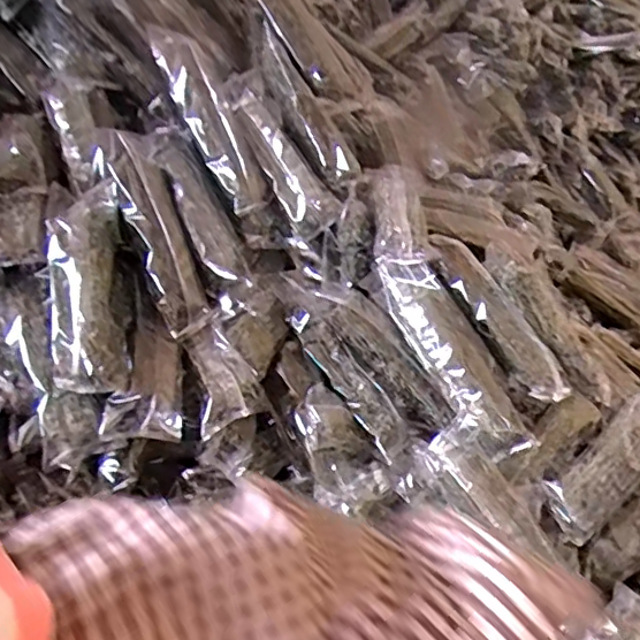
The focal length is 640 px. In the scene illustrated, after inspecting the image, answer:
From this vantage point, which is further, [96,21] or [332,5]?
[332,5]

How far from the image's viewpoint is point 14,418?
0.81m

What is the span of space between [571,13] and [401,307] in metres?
1.78

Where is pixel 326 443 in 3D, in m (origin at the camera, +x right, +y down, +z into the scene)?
(0.008, 0.161, 0.839)

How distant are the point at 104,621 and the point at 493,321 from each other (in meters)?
0.80

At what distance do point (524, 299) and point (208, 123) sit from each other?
52.0 cm

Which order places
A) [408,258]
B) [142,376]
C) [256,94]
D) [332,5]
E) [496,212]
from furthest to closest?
1. [332,5]
2. [496,212]
3. [256,94]
4. [408,258]
5. [142,376]

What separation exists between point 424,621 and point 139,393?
60.8 centimetres

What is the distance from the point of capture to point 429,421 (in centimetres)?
91.5

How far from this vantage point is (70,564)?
18.8cm

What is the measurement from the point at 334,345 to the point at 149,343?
25.3cm

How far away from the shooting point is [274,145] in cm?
94.3

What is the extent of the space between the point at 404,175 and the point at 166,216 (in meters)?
0.40

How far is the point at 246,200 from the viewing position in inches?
36.17

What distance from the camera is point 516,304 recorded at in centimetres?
93.2

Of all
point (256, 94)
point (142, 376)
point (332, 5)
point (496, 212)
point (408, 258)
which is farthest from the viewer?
point (332, 5)

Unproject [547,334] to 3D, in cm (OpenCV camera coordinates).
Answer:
(32.9, 2.1, 93.2)

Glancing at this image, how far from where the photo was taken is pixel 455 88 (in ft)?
5.32

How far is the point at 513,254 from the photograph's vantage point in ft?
3.11

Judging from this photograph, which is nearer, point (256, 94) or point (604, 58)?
point (256, 94)

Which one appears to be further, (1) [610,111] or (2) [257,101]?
(1) [610,111]

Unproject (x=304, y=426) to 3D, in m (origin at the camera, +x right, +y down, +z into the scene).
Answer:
(-0.021, 0.146, 0.883)

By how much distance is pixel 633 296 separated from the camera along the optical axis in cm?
169.0
